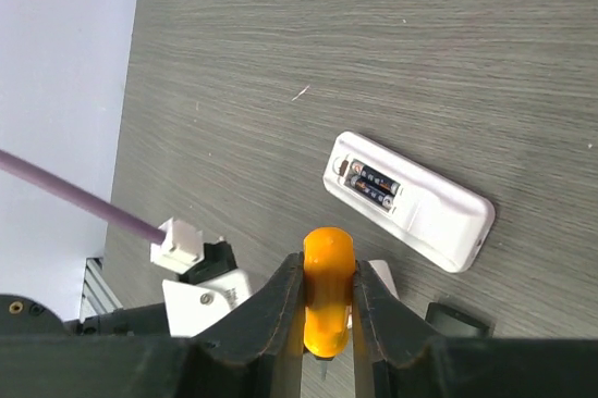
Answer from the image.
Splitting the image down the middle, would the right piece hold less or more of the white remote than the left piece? More
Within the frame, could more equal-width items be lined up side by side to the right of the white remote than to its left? No
